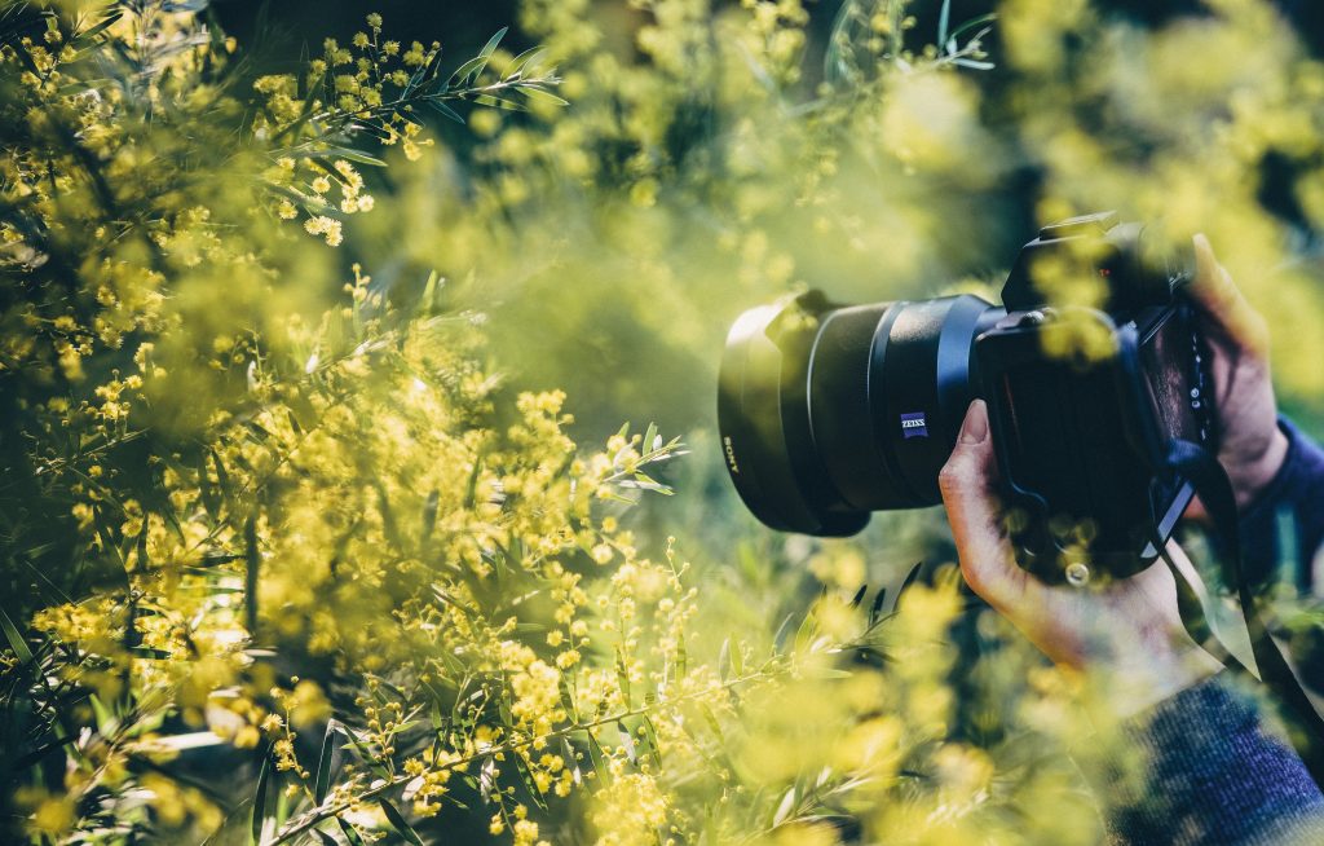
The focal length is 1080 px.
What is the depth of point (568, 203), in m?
0.54
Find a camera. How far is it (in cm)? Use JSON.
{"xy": [1032, 375], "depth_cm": 36.8}
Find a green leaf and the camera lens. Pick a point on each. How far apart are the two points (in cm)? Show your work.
Green leaf: at (251, 573), depth ≈ 34.7 cm
Camera lens: at (844, 406), depth ≈ 44.3 cm
Difference in the image plane ≈ 21.4 cm
Depth difference = 44.3 - 34.7 = 9.6 cm
Distance = √(difference in the image plane² + depth difference²) = √(21.4² + 9.6²) = 23.5 cm
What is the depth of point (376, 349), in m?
0.41
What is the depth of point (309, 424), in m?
0.37
